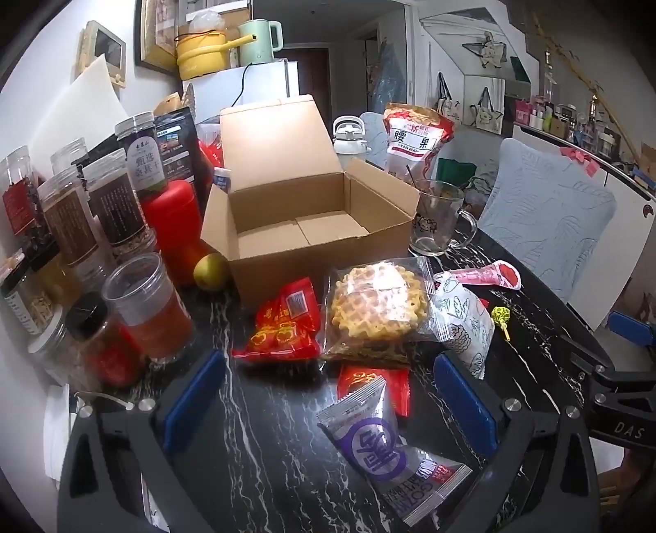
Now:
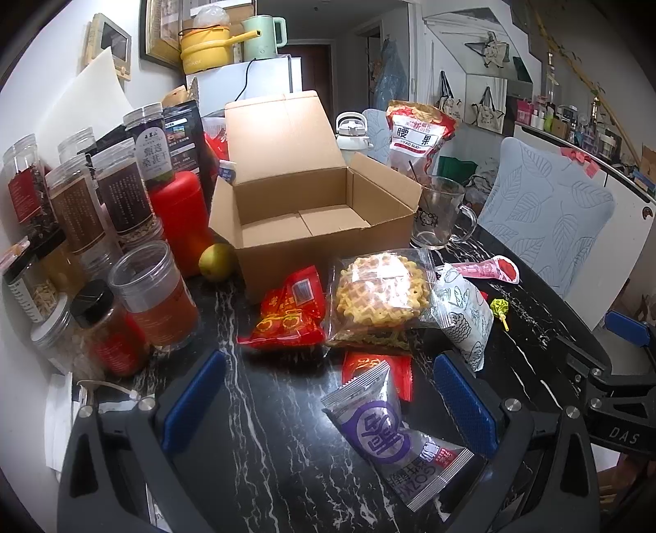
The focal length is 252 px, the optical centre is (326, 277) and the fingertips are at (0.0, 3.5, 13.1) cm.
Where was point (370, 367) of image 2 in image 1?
[366, 382]
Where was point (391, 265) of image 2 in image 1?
[388, 276]
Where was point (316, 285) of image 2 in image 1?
[310, 298]
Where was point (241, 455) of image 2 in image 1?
[236, 469]
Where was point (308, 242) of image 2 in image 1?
[304, 252]
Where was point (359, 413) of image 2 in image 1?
[355, 429]
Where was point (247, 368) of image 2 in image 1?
[242, 381]
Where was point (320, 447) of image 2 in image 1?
[316, 462]
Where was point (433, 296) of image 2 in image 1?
[431, 307]
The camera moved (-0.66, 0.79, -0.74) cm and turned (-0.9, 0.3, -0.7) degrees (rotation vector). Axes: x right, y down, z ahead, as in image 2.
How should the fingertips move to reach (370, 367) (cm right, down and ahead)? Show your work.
In image 1: (366, 382)
Lens distortion: too large to triangulate
Depth ≈ 21.0 cm
Right of the camera ≈ 3.8 cm
Down from the camera ≈ 7.9 cm
Offset = (right, down, depth) - fingertips = (3.8, 7.9, 21.0) - (0.0, 3.5, 13.1) = (3.8, 4.4, 7.9) cm
Between the fingers? no
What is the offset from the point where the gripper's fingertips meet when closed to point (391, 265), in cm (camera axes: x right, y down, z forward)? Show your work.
In image 1: (388, 276)
Lens distortion: small
Without the rotation = (388, 276) rotated by (0.9, -0.3, 0.7) degrees = (387, 273)
Disparity in y = 273 - 265 = 8 px, too small to triangulate
Depth ≈ 25.0 cm
Right of the camera ≈ 6.6 cm
Down from the camera ≈ -1.2 cm
Offset = (right, down, depth) - fingertips = (6.6, -1.2, 25.0) - (0.0, 3.5, 13.1) = (6.6, -4.7, 11.9) cm
Between the fingers? no
